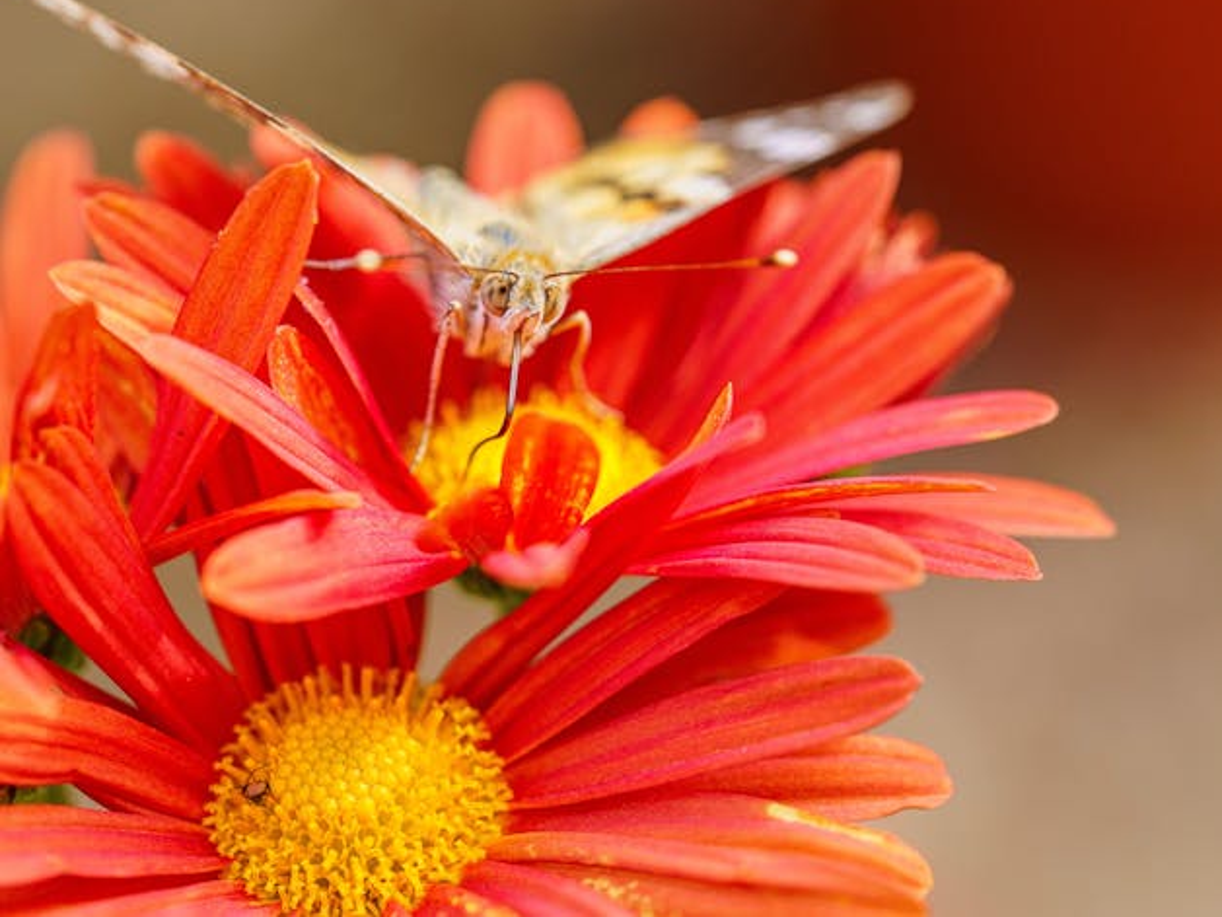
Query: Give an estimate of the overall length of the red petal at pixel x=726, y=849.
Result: 0.7 in
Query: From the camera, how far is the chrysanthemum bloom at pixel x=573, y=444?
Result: 4.7 in
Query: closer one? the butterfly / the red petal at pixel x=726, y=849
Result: the red petal
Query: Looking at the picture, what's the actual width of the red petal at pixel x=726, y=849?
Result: 0.2 in
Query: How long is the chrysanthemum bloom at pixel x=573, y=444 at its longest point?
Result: 1.9 in
